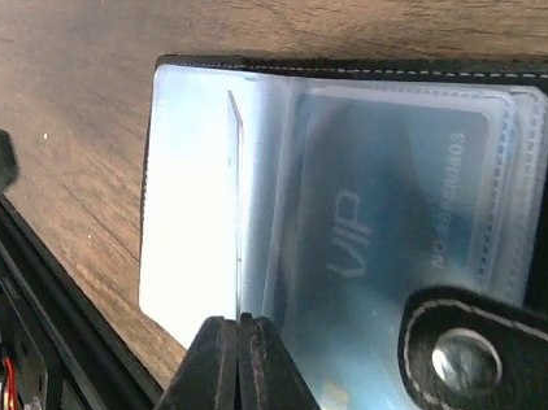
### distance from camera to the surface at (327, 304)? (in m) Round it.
The depth is 0.13 metres.

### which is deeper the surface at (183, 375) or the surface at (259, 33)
That would be the surface at (259, 33).

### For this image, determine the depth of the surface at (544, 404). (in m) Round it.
Its depth is about 0.08 metres.

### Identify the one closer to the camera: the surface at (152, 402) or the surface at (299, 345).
Should be the surface at (299, 345).

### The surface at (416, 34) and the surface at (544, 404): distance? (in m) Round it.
I get 0.08 metres.

